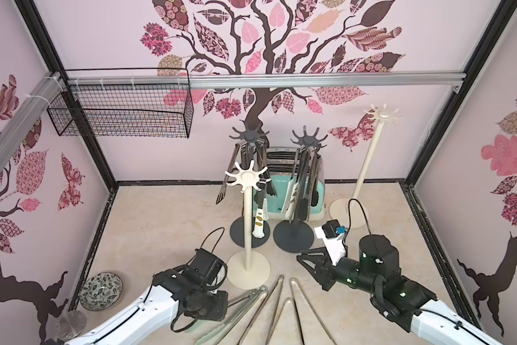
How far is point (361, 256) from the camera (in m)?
0.609
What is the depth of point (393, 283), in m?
0.596
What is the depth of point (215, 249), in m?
0.774
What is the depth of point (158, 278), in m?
0.587
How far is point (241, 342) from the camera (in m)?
0.856
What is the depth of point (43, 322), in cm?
87.3
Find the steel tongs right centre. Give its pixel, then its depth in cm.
(292, 282), 96.6 cm
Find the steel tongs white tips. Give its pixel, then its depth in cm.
(289, 204), 86.1 cm
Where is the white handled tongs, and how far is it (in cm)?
(262, 214), 73.7 cm
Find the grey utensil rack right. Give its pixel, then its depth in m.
(297, 236), 1.071 m
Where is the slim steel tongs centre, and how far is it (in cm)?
(274, 309), 89.5 cm
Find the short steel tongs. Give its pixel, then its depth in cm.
(289, 300), 92.7 cm
